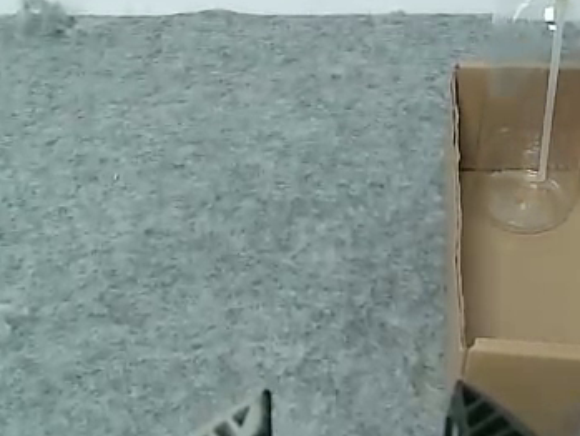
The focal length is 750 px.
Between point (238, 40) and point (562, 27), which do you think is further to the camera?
point (238, 40)

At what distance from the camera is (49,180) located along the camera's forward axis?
0.300m

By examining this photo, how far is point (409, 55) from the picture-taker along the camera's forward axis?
33.1 cm

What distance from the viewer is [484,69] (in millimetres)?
262

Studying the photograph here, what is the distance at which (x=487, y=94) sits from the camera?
0.862ft

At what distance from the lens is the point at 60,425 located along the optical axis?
8.95 inches

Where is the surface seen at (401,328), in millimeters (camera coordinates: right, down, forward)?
(36, 35, 237)

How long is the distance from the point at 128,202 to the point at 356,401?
0.397 feet

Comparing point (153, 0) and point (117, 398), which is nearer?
point (117, 398)

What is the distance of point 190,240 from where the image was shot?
27.1 cm

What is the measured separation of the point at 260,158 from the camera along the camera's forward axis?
29.5 centimetres

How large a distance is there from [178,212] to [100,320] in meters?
0.051

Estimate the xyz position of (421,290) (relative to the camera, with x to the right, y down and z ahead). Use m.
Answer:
(0.044, 0.024, 0.248)

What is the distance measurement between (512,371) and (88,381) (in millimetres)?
131

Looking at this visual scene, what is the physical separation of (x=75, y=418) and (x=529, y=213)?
165mm

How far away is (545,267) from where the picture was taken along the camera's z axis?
9.81 inches

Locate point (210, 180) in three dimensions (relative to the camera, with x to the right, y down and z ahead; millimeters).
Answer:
(-30, -14, 290)

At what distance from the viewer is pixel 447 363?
220 millimetres

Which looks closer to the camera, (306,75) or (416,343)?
(416,343)

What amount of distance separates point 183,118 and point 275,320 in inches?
4.32

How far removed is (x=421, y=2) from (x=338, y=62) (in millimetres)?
94
